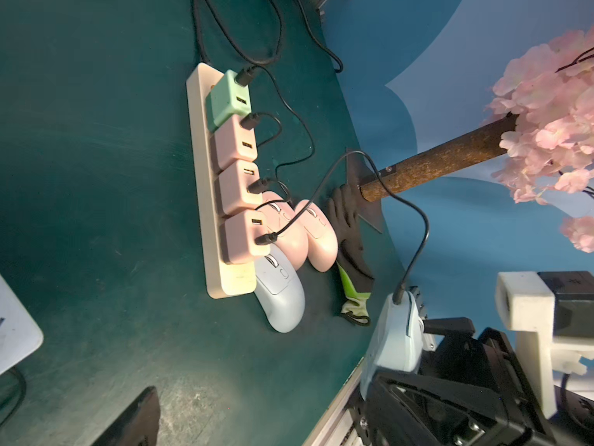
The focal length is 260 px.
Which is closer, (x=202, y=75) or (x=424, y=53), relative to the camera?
(x=202, y=75)

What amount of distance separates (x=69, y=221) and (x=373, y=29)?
0.664 meters

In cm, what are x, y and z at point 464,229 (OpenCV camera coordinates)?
(35.2, 1.6, 61.4)

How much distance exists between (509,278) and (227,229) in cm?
22.7

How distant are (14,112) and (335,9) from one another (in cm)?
65.8

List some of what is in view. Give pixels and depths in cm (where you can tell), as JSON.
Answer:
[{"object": "held mouse", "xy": [394, 342]}, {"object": "pink chargers", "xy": [237, 188], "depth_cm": 23.0}]

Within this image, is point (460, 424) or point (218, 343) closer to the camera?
point (460, 424)

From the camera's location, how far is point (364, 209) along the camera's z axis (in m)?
0.566

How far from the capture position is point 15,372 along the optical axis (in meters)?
0.139

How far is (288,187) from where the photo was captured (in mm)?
398

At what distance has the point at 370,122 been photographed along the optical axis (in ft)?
2.160

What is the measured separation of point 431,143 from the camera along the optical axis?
61.5cm

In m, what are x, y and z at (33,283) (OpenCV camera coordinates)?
(-0.184, 0.039, 0.157)

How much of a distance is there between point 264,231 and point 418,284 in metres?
0.583

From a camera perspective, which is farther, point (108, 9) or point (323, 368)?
point (323, 368)

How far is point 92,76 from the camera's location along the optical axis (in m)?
0.220

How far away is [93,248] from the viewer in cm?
18.9

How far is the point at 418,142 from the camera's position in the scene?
2.055 feet
